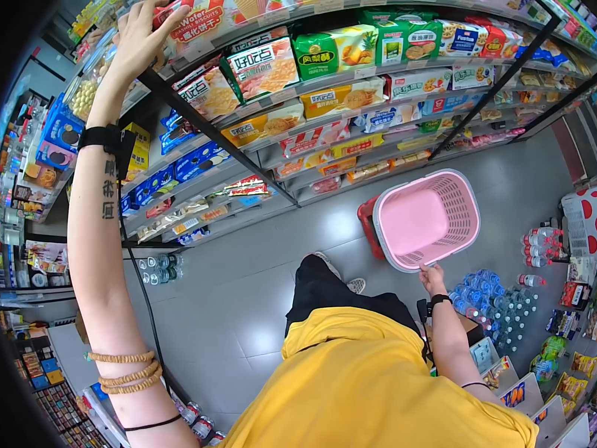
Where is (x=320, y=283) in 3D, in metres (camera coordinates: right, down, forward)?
(0.062, 0.177, 0.664)

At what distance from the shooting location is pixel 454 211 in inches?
33.00

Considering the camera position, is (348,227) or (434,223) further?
(348,227)

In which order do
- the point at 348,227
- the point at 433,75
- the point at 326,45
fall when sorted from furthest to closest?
the point at 348,227 > the point at 433,75 > the point at 326,45

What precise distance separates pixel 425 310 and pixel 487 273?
1.170 meters

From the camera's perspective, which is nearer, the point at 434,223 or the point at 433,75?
the point at 433,75

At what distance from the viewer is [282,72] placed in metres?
0.389

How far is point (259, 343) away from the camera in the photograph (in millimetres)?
1531

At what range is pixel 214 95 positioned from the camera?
39.9 cm

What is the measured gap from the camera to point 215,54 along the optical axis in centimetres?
35.0

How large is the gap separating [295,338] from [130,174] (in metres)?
0.618

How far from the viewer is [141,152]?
1.644 ft

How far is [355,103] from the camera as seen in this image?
1.816 feet

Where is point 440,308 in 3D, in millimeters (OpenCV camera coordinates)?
(381, 238, 515)

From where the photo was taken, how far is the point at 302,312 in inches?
24.24

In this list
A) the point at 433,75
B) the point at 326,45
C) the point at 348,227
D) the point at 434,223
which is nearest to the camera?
the point at 326,45

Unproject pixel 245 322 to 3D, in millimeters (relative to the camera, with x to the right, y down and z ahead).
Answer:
(-399, 707, 1527)

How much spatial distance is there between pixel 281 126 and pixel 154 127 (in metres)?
0.392

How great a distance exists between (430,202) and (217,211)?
108.7cm

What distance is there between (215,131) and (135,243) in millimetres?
978

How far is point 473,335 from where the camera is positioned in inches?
36.51

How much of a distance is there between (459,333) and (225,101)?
74.1 cm
